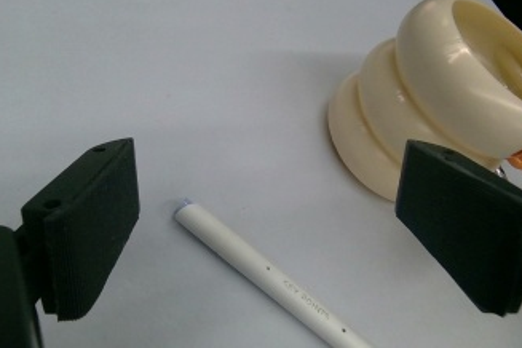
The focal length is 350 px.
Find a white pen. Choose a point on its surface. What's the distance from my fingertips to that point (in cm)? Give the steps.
Where the fingertips would meet: pixel (277, 176), depth ≈ 11.2 cm
White pen: pixel (267, 273), depth ≈ 16.4 cm
Forward = object depth - fingertip depth = 16.4 - 11.2 = 5.2 cm
Right of the fingertips ≈ 0.0 cm
Down from the fingertips ≈ 4.9 cm
Total distance = √(forward² + right² + down²) = √(5.2² + 0.0² + 4.9²) = 7.1 cm
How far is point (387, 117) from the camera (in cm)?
19.1
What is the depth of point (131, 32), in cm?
21.2
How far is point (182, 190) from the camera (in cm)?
17.6
